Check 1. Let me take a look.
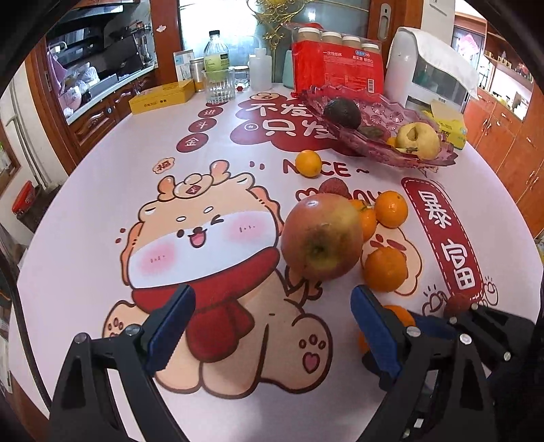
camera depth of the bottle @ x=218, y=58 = 0.41 m
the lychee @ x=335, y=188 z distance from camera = 0.21 m
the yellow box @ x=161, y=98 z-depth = 0.43 m
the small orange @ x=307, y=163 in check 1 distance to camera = 0.23 m
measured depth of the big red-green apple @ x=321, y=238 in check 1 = 0.13 m
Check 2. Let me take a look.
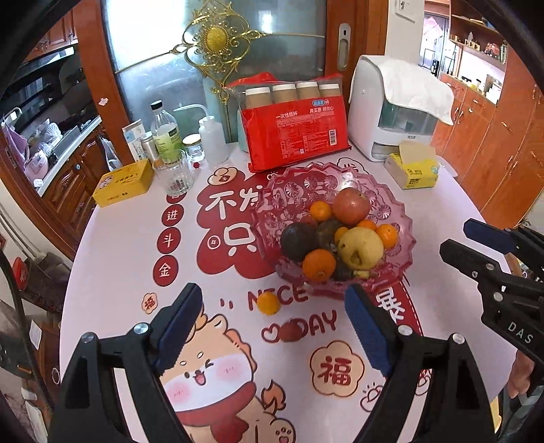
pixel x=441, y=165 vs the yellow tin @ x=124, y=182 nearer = The yellow tin @ x=124, y=182
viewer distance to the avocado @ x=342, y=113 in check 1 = 0.24 m
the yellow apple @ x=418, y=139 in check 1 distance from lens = 0.22 m
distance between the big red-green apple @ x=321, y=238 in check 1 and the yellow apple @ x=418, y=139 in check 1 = 0.23 m
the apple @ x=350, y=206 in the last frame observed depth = 0.34 m
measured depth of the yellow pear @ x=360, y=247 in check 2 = 0.27 m
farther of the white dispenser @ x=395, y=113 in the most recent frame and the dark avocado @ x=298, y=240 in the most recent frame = The white dispenser
